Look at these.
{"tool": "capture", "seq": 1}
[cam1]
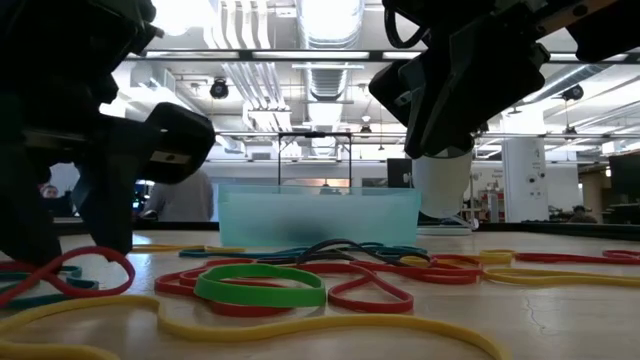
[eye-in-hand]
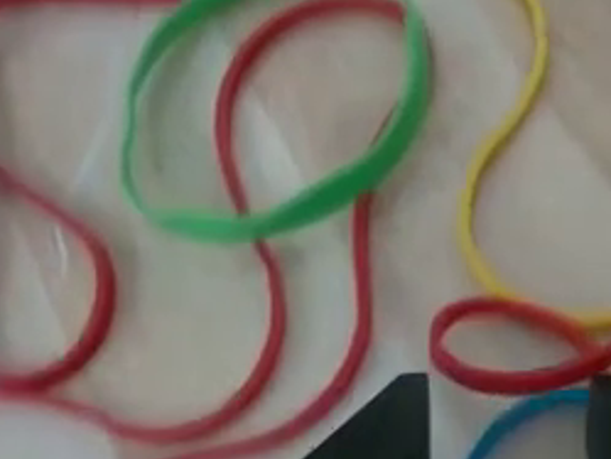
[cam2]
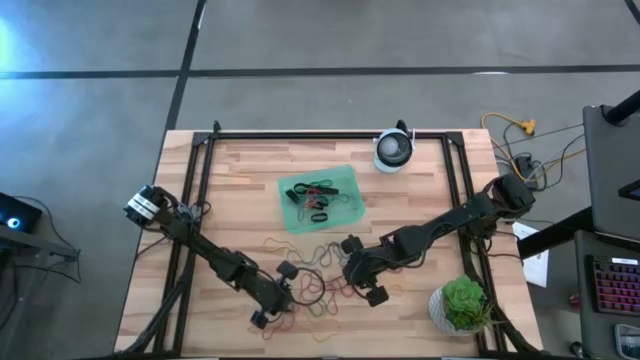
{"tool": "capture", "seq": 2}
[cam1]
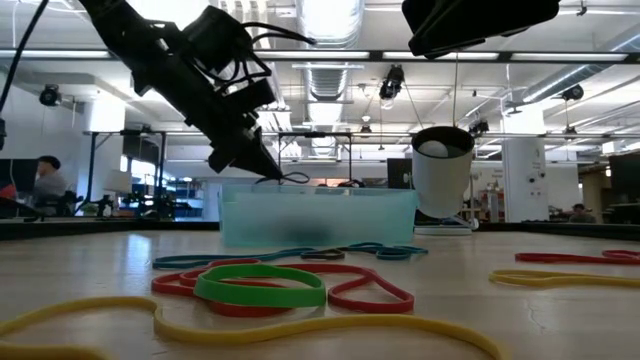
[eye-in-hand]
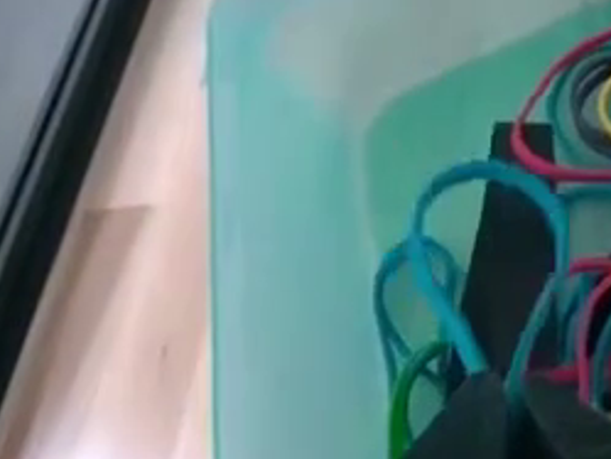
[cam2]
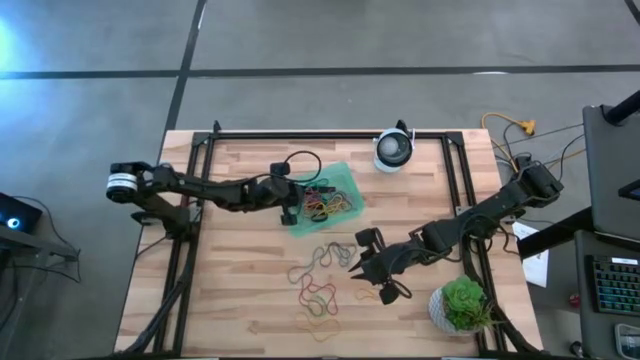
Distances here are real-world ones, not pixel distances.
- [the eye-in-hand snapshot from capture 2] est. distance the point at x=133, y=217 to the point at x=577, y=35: 19 cm.
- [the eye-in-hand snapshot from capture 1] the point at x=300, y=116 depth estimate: 14 cm.
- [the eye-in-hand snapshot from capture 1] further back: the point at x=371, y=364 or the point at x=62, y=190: The point at x=62, y=190.
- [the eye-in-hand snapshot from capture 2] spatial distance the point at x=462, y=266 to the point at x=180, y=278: 12 cm.
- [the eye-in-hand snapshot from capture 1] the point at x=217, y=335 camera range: 13 cm.
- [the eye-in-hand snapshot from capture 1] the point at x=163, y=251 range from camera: 14 cm.
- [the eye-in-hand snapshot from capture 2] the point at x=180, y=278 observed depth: 30 cm.
